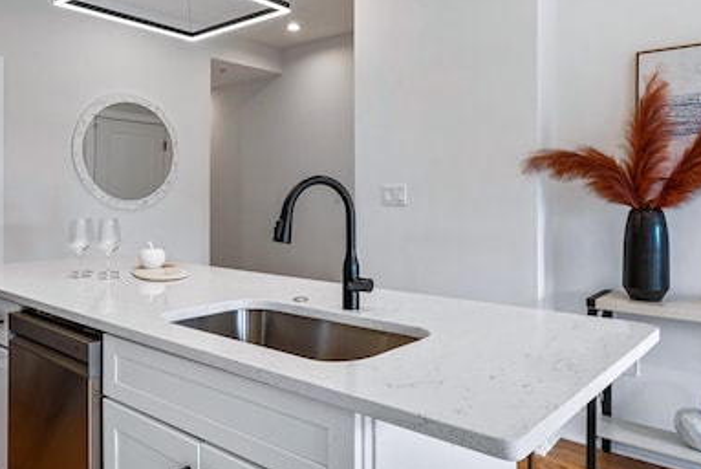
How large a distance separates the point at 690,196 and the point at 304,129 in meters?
3.55

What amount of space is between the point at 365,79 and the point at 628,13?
4.69 ft

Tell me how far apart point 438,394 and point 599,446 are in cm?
230

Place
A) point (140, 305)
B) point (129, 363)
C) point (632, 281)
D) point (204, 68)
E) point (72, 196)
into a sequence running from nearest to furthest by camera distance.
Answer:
point (129, 363) → point (140, 305) → point (632, 281) → point (72, 196) → point (204, 68)

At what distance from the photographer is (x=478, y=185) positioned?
2.90 meters

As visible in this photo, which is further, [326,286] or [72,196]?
[72,196]

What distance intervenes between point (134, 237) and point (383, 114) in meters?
2.28

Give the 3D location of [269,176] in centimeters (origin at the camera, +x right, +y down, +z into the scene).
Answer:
(-83, -60, 567)

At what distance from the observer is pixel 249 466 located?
1098 mm

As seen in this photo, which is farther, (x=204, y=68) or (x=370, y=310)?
(x=204, y=68)

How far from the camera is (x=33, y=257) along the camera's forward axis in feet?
12.5

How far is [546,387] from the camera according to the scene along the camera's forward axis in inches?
38.4

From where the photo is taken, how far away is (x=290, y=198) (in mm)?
1481

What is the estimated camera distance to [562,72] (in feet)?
9.44

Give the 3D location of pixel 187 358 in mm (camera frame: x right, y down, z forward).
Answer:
(-350, 263, 1201)

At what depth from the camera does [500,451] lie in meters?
0.77

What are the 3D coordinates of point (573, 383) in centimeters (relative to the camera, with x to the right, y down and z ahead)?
(39, 26, 100)

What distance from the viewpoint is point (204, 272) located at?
93.5 inches

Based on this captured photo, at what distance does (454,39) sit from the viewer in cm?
293

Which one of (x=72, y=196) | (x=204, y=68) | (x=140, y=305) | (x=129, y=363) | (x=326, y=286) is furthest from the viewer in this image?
(x=204, y=68)

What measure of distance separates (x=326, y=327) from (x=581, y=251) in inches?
70.1

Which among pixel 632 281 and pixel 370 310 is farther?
pixel 632 281

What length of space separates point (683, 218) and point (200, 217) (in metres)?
3.59
